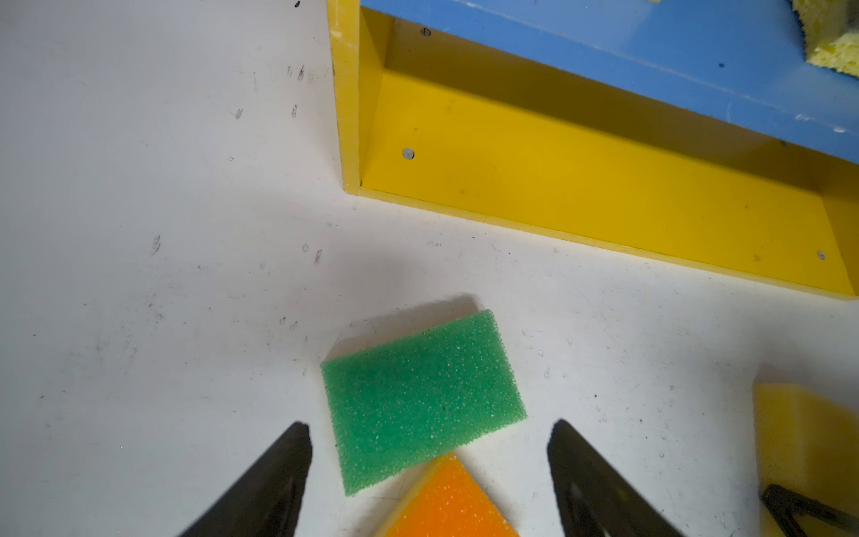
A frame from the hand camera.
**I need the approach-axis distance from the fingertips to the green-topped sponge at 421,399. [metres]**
0.064

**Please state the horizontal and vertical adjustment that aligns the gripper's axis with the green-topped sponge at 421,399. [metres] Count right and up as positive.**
[-0.002, -0.061]

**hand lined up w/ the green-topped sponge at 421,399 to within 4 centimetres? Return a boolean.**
False

